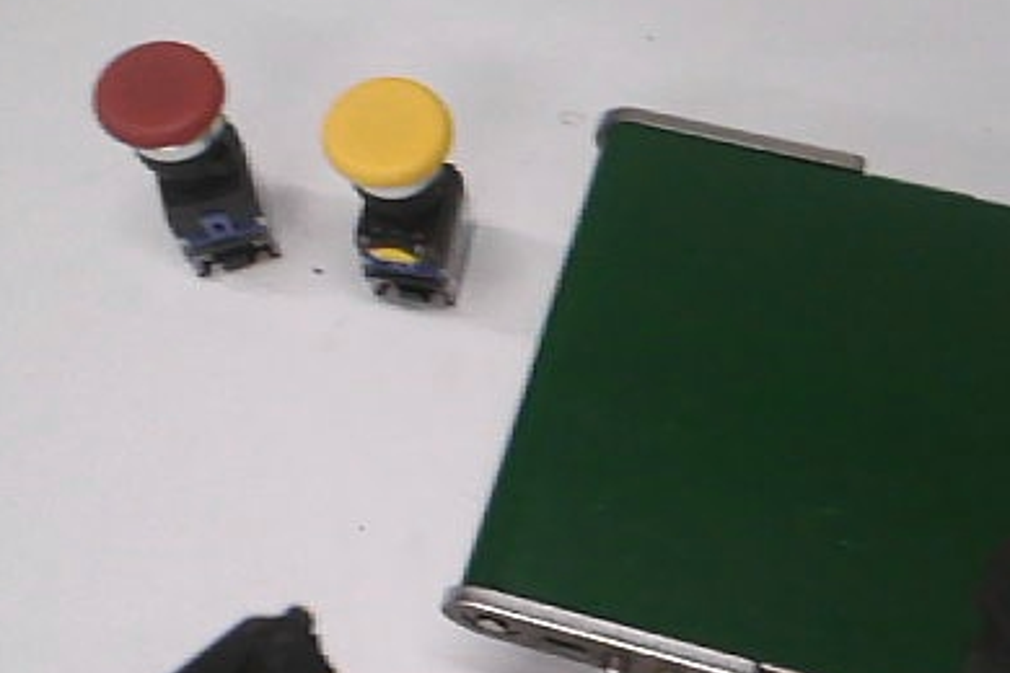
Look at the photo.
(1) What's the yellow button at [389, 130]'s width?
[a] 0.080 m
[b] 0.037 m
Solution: [b] 0.037 m
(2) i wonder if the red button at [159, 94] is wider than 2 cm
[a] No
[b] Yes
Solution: [b] Yes
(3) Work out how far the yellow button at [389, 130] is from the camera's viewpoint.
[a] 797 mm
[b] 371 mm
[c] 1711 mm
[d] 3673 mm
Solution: [b] 371 mm
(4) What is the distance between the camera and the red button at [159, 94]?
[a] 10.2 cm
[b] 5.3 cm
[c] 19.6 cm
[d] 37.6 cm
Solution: [d] 37.6 cm
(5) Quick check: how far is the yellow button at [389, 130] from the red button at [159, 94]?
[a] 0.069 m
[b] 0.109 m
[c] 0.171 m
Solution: [a] 0.069 m
